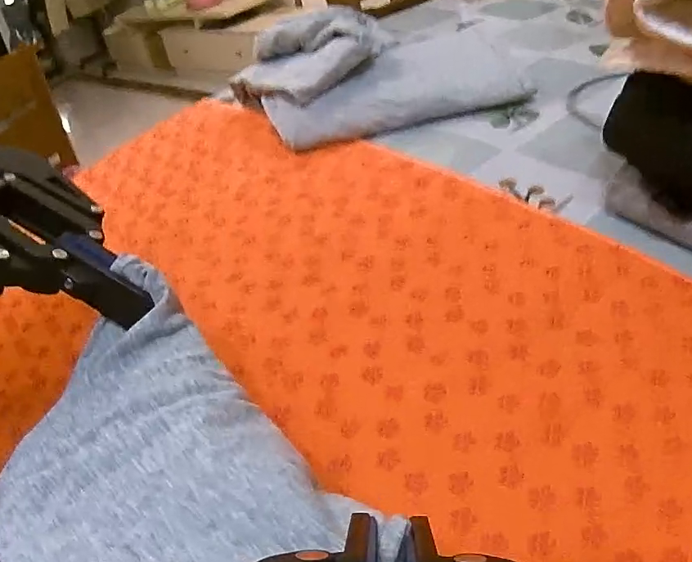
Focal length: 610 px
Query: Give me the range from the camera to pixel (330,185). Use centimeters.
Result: 46.3 cm
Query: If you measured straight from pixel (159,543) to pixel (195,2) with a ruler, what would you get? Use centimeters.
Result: 345.8 cm
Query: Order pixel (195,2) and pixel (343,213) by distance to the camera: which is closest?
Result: Pixel (343,213)
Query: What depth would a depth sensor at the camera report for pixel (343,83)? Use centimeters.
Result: 53.0 cm
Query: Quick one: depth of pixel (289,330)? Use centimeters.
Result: 34.5 cm
